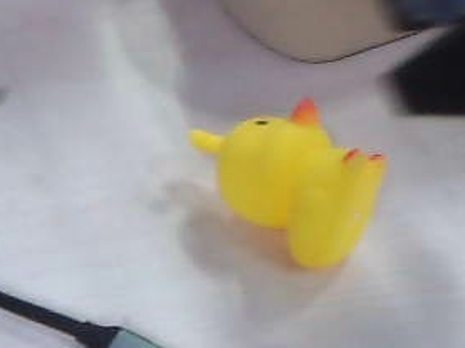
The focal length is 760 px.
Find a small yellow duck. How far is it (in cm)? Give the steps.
Location: (287, 179)
Edge pixels: (237, 126), (364, 228)
Apparent span = √((364 - 237)² + (228 - 126)²) = 163 px
True span ≈ 4.9 cm
Depth = focal length · true span / apparent span = 760 · 4.9 / 163 = 22.8 cm
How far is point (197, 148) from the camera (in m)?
0.246
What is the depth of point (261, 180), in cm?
22.1
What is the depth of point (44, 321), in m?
0.210
